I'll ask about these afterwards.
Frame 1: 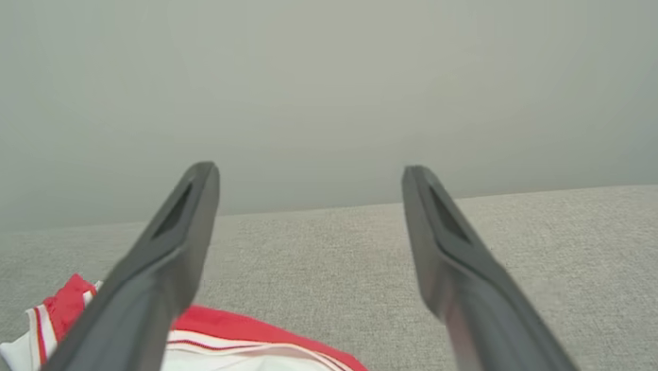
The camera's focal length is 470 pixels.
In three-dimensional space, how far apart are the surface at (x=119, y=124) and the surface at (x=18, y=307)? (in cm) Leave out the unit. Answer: 36.3
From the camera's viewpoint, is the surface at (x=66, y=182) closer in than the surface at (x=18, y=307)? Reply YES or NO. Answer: NO.
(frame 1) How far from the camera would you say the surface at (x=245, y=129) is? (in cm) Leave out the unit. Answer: 65.5
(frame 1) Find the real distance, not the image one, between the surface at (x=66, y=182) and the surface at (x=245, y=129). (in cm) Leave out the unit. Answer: 33.0
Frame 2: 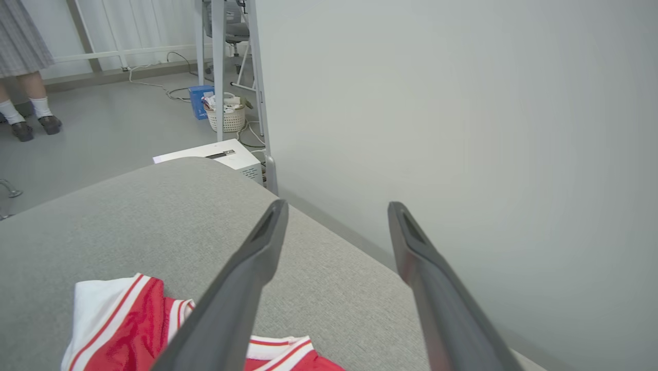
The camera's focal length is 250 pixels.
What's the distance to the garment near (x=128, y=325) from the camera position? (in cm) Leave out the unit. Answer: 24.8
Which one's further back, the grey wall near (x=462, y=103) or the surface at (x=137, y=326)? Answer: grey wall near (x=462, y=103)
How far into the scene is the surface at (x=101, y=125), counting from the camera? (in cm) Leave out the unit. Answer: 162.3
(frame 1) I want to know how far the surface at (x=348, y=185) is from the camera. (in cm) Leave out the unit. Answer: 68.4
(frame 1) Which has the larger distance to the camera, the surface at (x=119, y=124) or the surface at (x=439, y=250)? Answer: surface at (x=119, y=124)
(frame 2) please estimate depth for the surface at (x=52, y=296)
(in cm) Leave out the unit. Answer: 29.9
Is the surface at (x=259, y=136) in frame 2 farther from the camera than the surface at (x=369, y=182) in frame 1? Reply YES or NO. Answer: YES.
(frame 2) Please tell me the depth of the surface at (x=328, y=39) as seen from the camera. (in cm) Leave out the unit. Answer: 49.3
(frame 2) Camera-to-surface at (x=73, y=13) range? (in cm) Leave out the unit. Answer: 200.7
